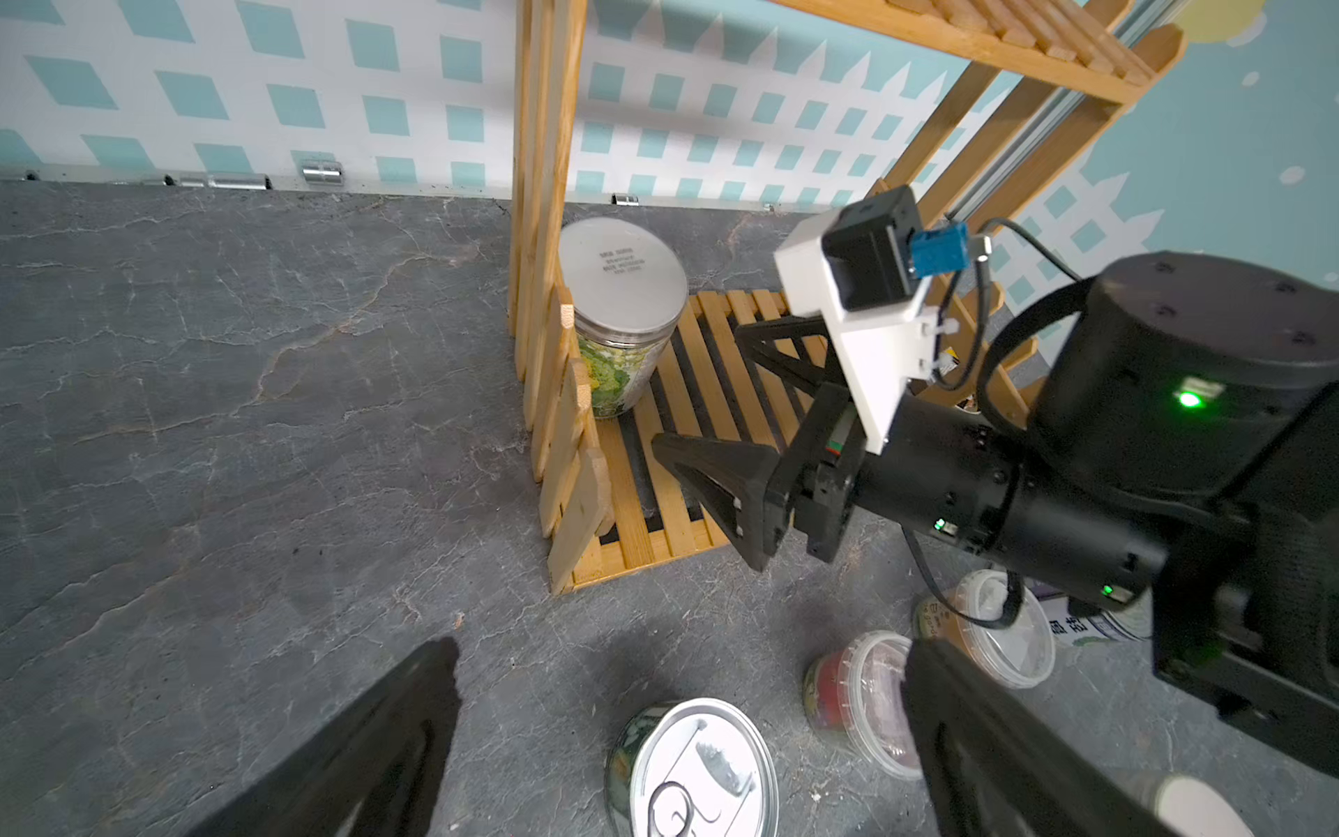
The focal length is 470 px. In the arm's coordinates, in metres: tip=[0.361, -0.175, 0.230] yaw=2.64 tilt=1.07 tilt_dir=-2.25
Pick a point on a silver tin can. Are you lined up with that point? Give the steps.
Silver tin can: pixel (625, 277)
Spot straight below the gripper: (561, 709)
Offset right in the image ~ -0.003 m
Offset up in the image ~ 0.200 m
Image right, in the arm's axes = (cos(yaw), sin(yaw)) = (cos(2.64), sin(2.64)) = (-0.877, 0.481)
Image up, in the arm's axes = (-sin(yaw), cos(yaw)) = (-0.481, -0.877)
Move = offset right * image right + offset up * image up = -0.003 * (-0.877, 0.481) + 0.200 * (-0.481, -0.877) = (-0.094, -0.177) m
Target = tip + move = (0.361, -0.175) + (-0.094, -0.177) = (0.267, -0.352) m
Distance to move = sqrt((-0.094)**2 + (-0.177)**2) = 0.200 m
Lined up (within 0.02 m)? 0.200 >= 0.02, so no
